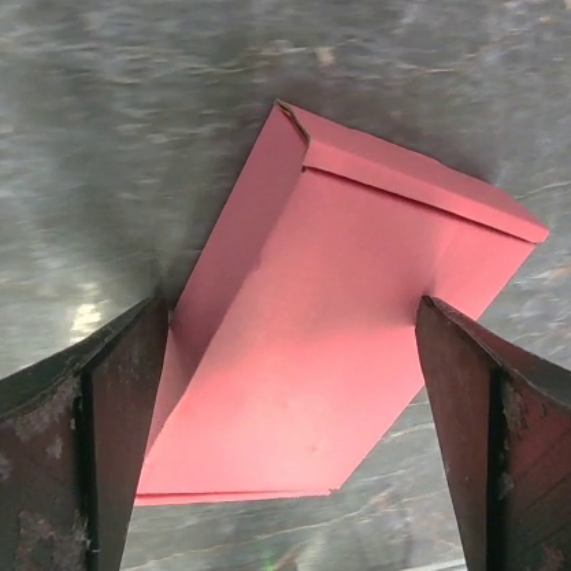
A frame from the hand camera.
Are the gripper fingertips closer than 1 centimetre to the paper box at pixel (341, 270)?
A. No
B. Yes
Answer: A. No
